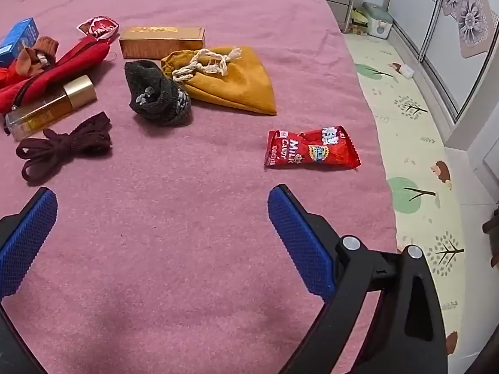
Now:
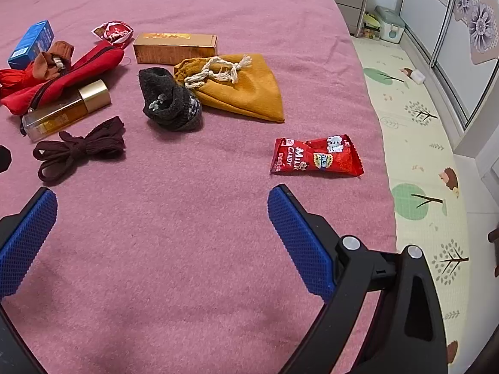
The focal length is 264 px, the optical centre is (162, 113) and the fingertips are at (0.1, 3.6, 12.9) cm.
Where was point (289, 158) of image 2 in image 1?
[283, 151]
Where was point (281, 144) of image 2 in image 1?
[274, 136]
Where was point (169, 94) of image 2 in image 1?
[157, 87]
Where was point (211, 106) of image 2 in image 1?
[200, 100]
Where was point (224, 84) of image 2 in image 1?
[213, 76]
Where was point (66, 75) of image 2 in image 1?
[50, 71]
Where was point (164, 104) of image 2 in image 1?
[151, 97]
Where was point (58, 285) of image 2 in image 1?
[45, 290]
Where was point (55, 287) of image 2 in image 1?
[42, 292]
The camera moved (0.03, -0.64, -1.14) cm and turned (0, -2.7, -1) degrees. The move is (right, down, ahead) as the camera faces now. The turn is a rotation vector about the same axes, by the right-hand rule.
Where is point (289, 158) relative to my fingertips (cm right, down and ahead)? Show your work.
Match in image 1: (283, 151)
Lens distortion: too large to triangulate
Depth: about 23.0 cm
Right of the camera: about 12.2 cm
Down from the camera: about 4.3 cm
From the fingertips = (right, down, depth) - fingertips = (12.2, 4.3, 23.0) - (0.1, 3.6, 12.9) = (12.1, 0.7, 10.1) cm
Between the fingers? no
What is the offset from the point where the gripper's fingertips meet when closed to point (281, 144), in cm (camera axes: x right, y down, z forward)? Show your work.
Match in image 1: (274, 136)
Lens distortion: small
With the camera's turn undone = (274, 136) rotated by (0, 2.7, 1) degrees = (289, 139)
Disparity in x = 289 - 281 = 8 px, too small to triangulate
Depth: about 23.8 cm
Right of the camera: about 11.6 cm
Down from the camera: about 2.9 cm
From the fingertips = (right, down, depth) - fingertips = (11.6, 2.9, 23.8) - (0.1, 3.6, 12.9) = (11.5, -0.7, 10.9) cm
Between the fingers? no
